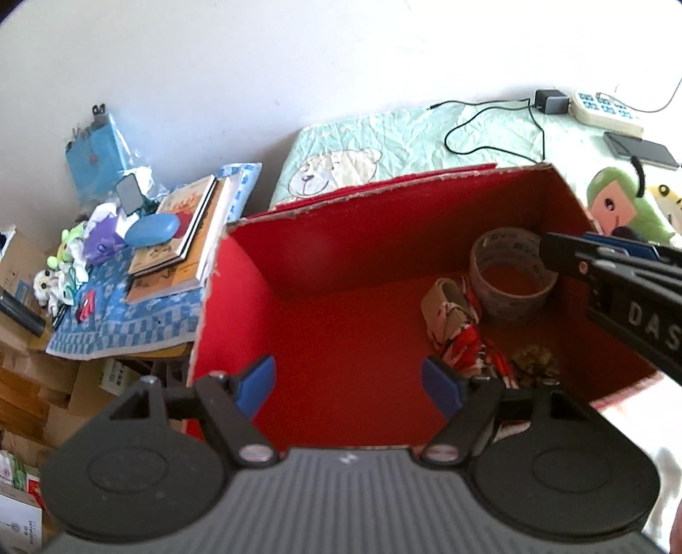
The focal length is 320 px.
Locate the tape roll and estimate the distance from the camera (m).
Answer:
(510, 277), 0.308 m

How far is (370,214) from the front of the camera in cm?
26.2

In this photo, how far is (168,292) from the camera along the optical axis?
0.45m

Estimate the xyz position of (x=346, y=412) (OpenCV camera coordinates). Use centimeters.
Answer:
(-0.5, 11.9, 27.6)

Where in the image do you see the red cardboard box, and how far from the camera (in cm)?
(341, 256), 30.6 cm

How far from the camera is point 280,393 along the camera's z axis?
0.30 meters

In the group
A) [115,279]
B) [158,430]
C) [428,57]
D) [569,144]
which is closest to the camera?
[158,430]

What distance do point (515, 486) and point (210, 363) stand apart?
211 mm

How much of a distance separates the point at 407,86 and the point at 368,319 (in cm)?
47.6

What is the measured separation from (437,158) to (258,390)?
1.460ft

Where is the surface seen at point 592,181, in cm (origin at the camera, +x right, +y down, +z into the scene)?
(24.9, -10.5, 24.5)

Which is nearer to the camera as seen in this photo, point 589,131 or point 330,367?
point 330,367

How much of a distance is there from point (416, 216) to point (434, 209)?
0.055 ft

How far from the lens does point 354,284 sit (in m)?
0.34

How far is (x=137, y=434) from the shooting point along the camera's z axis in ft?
0.19

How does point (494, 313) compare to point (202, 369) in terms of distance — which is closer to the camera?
point (202, 369)

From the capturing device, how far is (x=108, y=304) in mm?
473

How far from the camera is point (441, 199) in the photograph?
0.25m

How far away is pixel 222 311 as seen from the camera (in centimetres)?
23.9
